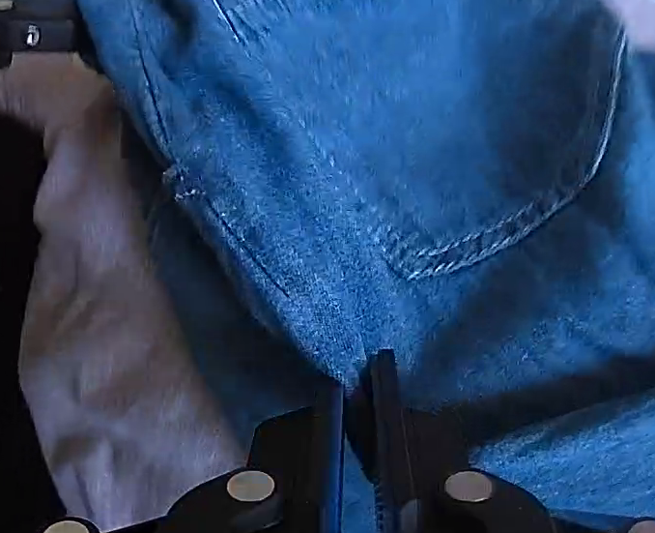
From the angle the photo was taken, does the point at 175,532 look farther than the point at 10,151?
No

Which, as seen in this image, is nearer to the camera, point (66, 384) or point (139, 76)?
point (139, 76)

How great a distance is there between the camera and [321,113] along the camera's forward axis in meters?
0.14

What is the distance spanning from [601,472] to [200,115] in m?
0.12

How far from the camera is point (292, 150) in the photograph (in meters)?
0.13

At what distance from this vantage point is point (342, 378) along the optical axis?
12.0 cm

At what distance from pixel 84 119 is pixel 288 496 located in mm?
205

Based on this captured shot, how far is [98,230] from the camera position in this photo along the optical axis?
205 millimetres

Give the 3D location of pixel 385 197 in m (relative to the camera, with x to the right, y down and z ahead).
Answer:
(0.014, -0.016, 0.139)

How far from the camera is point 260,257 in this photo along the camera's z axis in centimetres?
12.5

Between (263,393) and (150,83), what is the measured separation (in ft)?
0.27

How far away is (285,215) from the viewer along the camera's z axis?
13.0cm

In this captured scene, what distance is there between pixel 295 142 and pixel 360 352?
0.161ft

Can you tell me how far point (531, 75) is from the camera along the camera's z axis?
14.4 centimetres

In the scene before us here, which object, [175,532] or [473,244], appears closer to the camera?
[175,532]

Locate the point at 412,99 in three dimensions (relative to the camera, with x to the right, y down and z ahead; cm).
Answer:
(2.2, -4.3, 14.7)

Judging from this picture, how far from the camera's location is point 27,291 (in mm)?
219

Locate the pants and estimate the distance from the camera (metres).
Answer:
(458, 129), 0.145 metres
